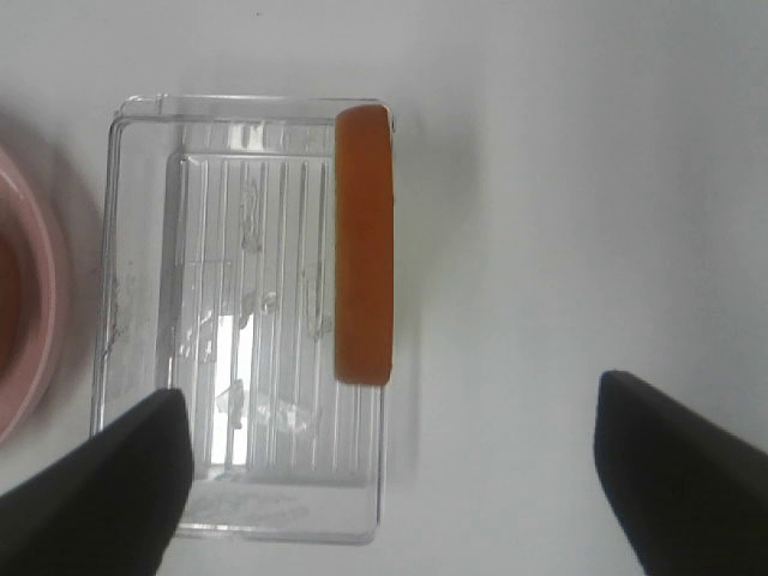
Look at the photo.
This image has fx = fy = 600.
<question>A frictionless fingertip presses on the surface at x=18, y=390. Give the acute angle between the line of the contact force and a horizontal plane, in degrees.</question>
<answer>about 60 degrees</answer>
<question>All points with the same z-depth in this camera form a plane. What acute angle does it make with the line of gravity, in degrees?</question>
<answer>about 88 degrees</answer>
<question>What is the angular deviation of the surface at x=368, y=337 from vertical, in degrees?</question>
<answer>about 65 degrees</answer>
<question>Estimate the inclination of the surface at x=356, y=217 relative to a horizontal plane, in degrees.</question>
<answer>about 12 degrees</answer>
